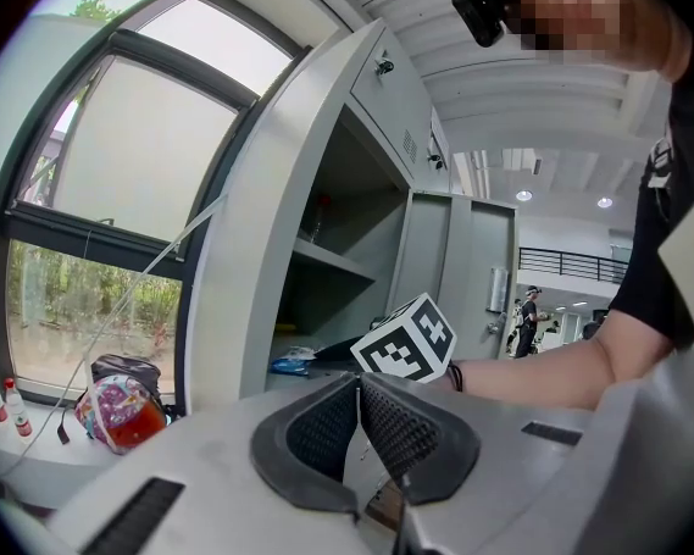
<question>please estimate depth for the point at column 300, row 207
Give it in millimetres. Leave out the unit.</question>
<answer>195</answer>
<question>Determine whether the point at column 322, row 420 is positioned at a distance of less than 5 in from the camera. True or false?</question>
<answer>True</answer>
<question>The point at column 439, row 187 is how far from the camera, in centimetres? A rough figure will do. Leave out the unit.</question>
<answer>56</answer>
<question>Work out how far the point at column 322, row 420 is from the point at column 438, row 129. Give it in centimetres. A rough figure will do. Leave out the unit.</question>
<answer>84</answer>
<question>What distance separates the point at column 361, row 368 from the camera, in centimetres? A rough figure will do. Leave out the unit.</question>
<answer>19</answer>
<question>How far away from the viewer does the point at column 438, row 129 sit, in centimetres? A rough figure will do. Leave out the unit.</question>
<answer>53</answer>
